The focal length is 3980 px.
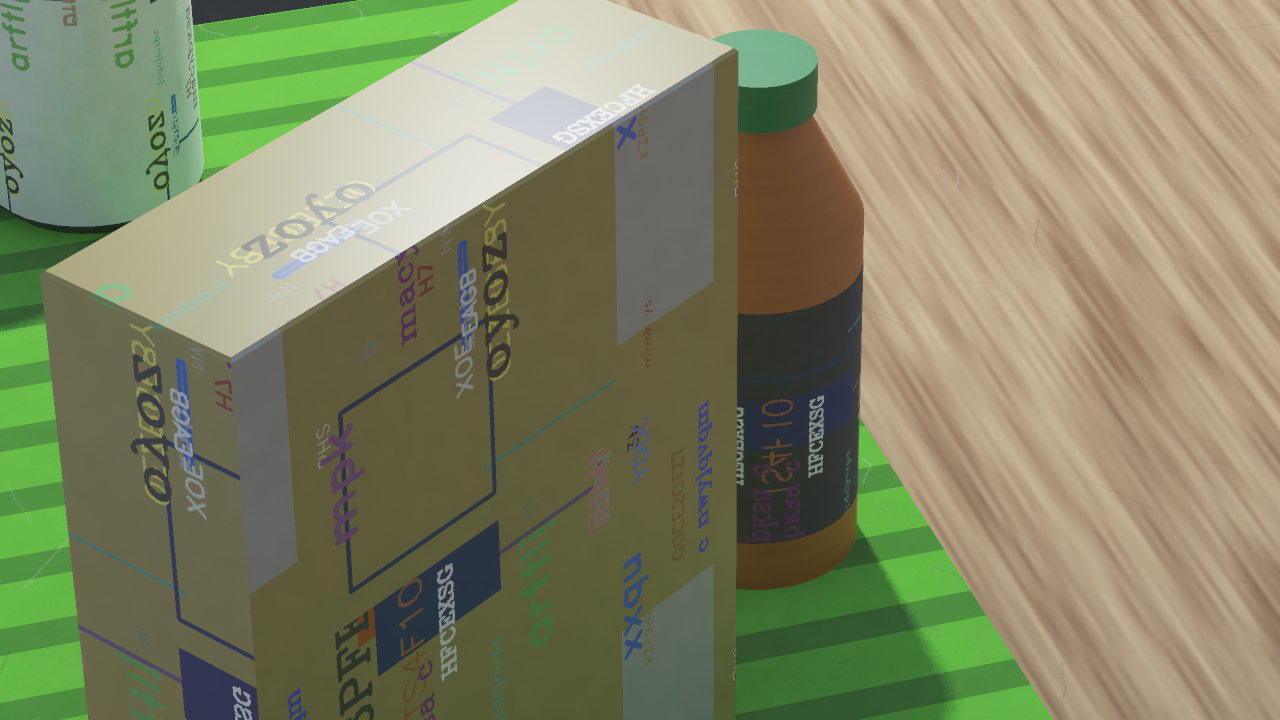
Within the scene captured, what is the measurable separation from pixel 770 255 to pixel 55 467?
227 millimetres

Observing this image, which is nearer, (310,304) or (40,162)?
(310,304)

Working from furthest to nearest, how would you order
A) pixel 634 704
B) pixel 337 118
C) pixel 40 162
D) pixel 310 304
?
pixel 40 162
pixel 634 704
pixel 337 118
pixel 310 304

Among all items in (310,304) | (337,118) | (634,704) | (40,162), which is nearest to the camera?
(310,304)

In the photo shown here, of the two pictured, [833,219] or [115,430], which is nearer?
[115,430]

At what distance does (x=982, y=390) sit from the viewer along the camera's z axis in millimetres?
1126

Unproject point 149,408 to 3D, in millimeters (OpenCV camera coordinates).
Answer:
(-99, 10, 804)

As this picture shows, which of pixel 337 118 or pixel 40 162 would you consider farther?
pixel 40 162

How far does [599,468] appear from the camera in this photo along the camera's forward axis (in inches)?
35.35

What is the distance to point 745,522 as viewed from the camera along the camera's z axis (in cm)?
103.4

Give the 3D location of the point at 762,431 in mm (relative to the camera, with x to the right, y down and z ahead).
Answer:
(31, 18, 1018)

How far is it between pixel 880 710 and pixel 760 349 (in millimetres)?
96

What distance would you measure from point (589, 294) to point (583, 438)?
0.037 metres

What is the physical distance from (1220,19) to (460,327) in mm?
535

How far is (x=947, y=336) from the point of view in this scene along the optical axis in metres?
1.150

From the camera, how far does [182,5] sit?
1.181m

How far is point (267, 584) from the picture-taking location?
2.670 feet

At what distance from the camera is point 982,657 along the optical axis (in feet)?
3.348

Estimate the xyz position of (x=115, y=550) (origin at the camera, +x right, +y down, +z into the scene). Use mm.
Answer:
(-110, 40, 835)

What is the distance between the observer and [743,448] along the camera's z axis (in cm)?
102.1

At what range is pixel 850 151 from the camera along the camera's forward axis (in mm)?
1239

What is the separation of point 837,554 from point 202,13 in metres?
1.915

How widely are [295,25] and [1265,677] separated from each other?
1.460ft
